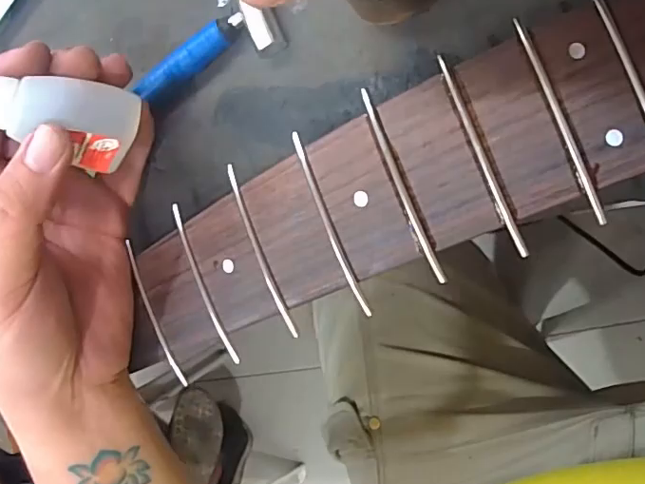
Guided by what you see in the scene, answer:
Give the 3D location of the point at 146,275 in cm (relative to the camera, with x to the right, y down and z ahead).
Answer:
(-8.0, 1.4, 25.6)

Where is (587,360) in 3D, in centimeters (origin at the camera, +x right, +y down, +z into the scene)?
(42.8, 19.4, 87.2)

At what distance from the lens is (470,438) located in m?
0.407

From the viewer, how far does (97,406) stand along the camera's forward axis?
24.3 centimetres

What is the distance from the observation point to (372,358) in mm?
451

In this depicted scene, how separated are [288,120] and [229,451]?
108.2 centimetres

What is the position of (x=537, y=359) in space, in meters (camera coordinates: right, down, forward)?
(0.169, 0.094, 0.436)

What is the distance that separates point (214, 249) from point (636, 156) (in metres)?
0.160

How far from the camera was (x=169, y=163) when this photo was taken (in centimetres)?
26.6

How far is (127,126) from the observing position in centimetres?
20.5

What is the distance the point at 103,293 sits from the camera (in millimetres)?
240

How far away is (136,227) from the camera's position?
28.0 cm

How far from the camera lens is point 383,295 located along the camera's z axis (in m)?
0.459

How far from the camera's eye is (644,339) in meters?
0.838
